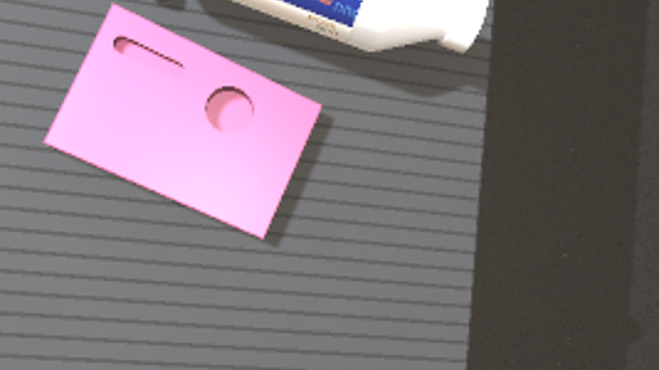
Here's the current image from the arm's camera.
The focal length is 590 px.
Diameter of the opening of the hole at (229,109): 1in
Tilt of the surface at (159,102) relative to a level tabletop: 0 degrees
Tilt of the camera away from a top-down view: 12 degrees
